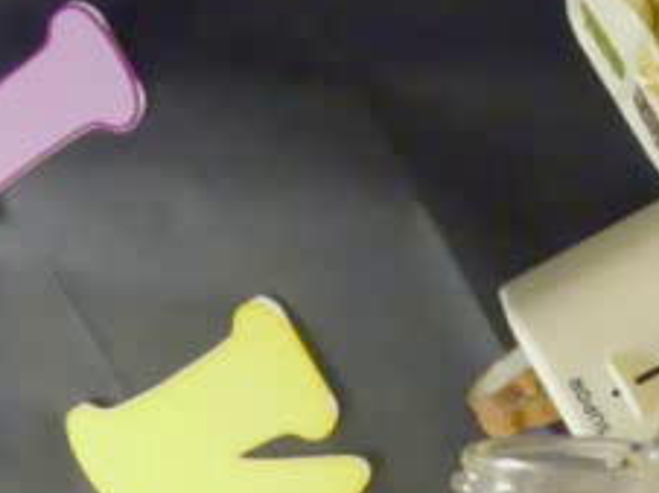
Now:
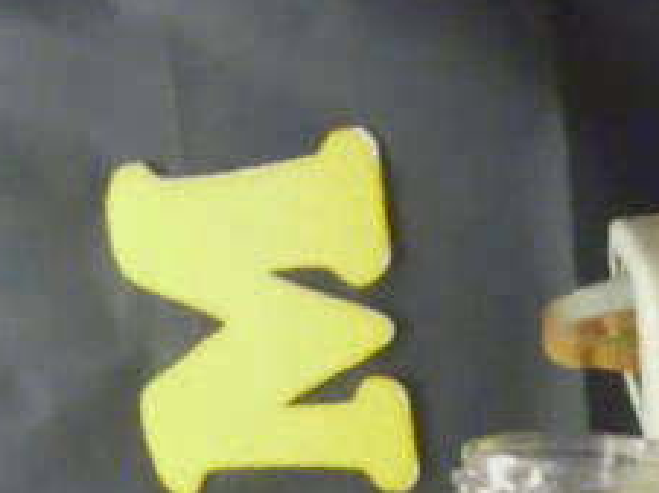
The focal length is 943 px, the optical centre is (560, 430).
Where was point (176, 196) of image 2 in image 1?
[128, 420]
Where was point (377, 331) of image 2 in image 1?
[355, 472]
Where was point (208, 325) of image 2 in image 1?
out of view
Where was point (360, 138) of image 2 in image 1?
[263, 306]
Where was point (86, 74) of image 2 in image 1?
[0, 338]
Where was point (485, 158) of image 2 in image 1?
[378, 281]
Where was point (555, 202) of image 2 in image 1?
[456, 295]
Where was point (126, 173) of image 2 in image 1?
[76, 415]
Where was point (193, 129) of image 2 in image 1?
[116, 354]
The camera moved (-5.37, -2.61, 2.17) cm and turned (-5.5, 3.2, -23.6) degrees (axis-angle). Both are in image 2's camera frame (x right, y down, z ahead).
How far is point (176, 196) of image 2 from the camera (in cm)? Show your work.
Same point in image 1: (128, 420)
Lens distortion: too large to triangulate
Depth ≈ 75.8 cm
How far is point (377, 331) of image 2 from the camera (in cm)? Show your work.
Same point in image 1: (355, 472)
Lens distortion: too large to triangulate
Depth ≈ 78.2 cm
